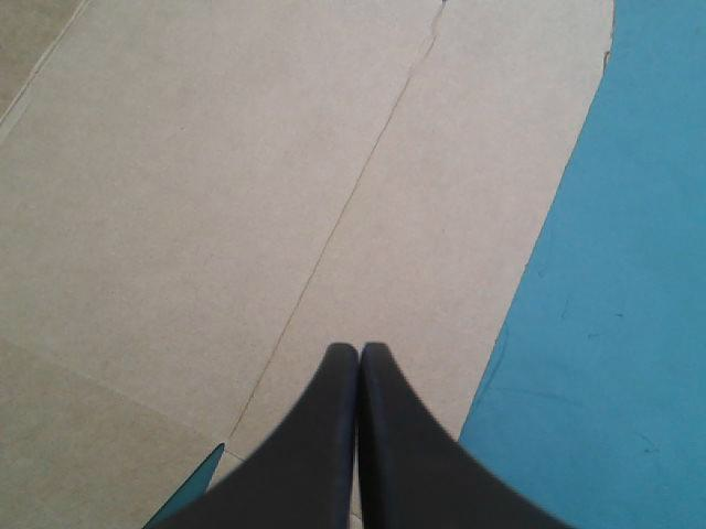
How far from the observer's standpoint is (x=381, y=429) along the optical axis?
3.31 inches

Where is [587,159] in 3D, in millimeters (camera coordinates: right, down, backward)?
(128, -43, -297)

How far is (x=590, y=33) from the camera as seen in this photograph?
1.044 feet

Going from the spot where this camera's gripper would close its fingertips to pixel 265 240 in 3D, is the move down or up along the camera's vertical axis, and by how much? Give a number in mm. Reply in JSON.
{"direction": "up", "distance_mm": 31}

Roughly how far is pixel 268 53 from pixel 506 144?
0.143m

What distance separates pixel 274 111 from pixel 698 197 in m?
0.232

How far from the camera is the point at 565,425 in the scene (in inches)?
10.30

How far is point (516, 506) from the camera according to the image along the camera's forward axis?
2.53 inches

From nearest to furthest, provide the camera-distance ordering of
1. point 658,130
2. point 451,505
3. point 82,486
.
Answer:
point 451,505
point 82,486
point 658,130

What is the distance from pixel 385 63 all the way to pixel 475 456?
0.213 meters

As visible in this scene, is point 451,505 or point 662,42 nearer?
point 451,505

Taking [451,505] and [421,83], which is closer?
[451,505]

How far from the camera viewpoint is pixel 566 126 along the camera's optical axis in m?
0.302

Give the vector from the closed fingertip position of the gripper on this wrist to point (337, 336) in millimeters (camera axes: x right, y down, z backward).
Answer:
(-9, 16, -148)

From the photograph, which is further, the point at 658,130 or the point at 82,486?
the point at 658,130

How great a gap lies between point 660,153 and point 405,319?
167 mm

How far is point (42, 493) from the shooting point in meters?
0.250

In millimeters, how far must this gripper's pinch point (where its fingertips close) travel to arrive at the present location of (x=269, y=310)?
156

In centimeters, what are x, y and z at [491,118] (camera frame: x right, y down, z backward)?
(7.8, -6.7, -30.3)

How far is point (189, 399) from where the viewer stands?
0.261m

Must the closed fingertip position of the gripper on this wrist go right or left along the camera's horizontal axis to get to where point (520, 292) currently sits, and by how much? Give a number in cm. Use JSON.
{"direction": "right", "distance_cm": 8.4}

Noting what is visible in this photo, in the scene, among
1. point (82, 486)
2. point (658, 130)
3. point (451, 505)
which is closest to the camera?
point (451, 505)

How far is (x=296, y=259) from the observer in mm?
279

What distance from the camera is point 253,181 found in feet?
0.952

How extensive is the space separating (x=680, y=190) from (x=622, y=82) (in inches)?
2.70

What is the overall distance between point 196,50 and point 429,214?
0.161 meters

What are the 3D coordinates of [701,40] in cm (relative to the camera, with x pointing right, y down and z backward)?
(20.2, -11.5, -31.7)
